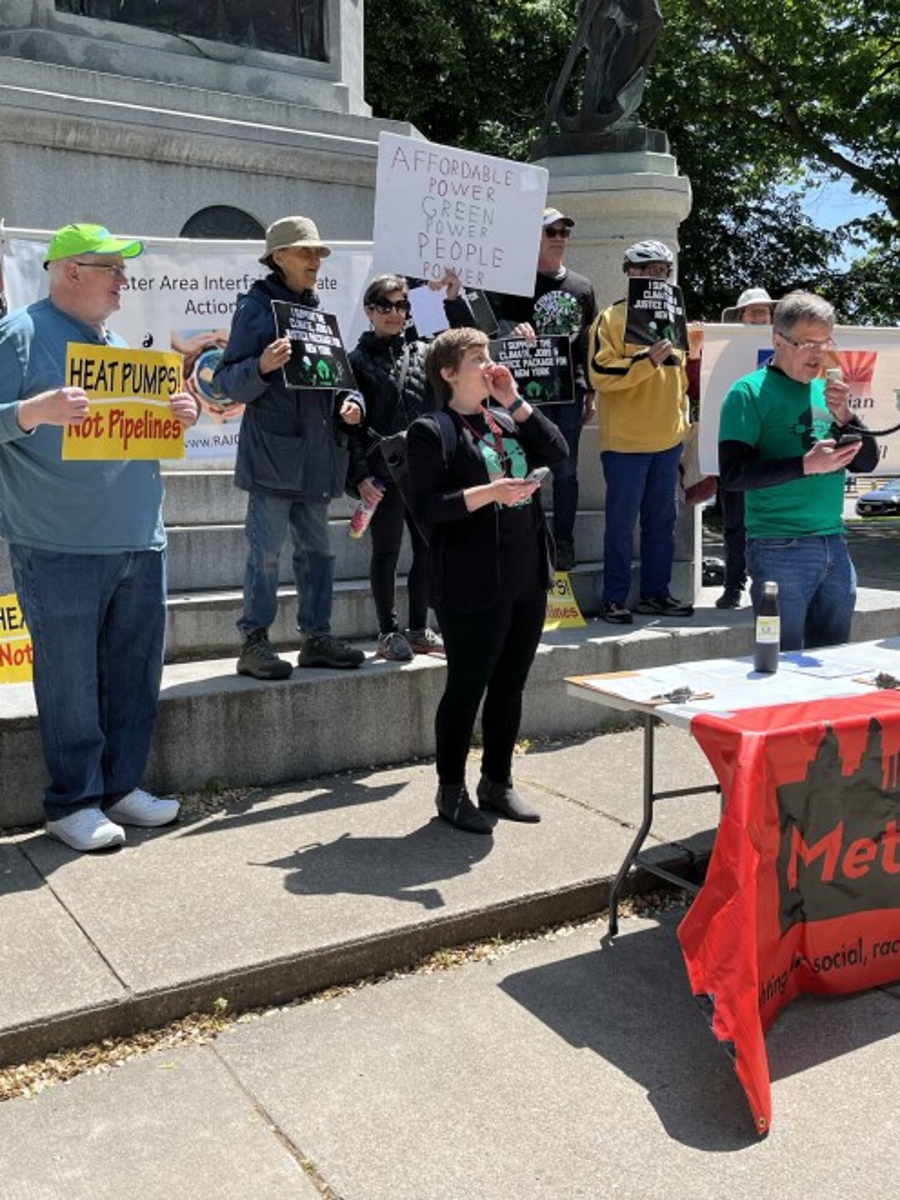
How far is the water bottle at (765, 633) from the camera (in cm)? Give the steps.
Endpoints: (769, 581), (766, 674)
Actual size ≈ 32.4 cm
Size in pixels = √((769 − 766)² + (674 − 581)²) = 93 px
Focal length ≈ 1270 px
Depth = focal length × actual size / size in pixels = 1270 × 32.4 / 93 = 442.5 cm
